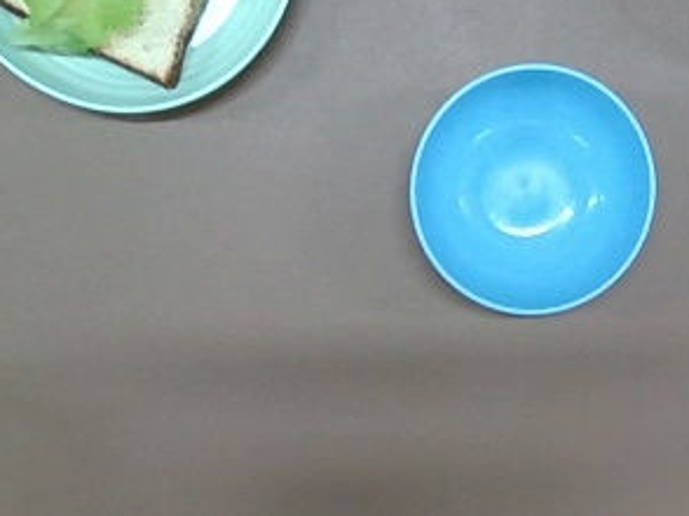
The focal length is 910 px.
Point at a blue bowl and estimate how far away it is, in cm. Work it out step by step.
Location: (533, 174)
Edges: (444, 278), (621, 101)
Apparent size = √((621 − 444)² + (278 − 101)²) = 250 px
Real size ≈ 13.7 cm
Depth = focal length × real size / apparent size = 910 × 13.7 / 250 = 49.9 cm
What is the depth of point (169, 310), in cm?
55.8
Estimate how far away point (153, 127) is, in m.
0.53
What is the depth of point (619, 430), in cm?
58.4
